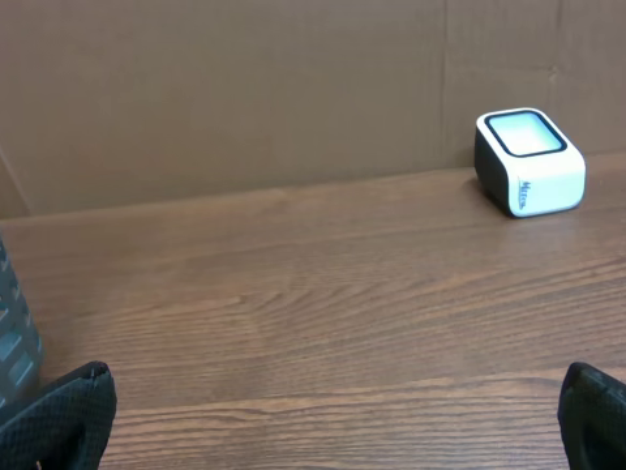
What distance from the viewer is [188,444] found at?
279 mm

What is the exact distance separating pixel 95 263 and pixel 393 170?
412mm

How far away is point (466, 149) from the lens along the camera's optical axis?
1.982 feet

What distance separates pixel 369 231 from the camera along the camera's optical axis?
48.7cm

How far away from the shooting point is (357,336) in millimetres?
344

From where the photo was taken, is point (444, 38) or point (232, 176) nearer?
point (444, 38)

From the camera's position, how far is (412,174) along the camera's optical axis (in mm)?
615

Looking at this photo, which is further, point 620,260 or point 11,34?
point 11,34

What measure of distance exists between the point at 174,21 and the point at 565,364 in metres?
0.565

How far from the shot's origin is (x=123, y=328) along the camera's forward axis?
0.393m

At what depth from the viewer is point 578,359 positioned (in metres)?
0.294

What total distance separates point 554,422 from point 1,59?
29.00 inches

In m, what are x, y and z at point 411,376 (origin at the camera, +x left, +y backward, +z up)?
(-0.071, -0.302, -0.102)

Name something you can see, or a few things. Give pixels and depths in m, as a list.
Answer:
- scanner [531, 162]: 0.449 m
- brown cardboard wall [238, 90]: 0.579 m

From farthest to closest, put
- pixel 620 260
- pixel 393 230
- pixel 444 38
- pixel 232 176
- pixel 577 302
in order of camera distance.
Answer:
pixel 232 176
pixel 444 38
pixel 393 230
pixel 620 260
pixel 577 302

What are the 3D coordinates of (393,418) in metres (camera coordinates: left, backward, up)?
(-0.053, -0.274, -0.120)

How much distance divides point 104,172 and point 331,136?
0.345m

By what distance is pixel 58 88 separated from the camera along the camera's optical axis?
1.934 feet
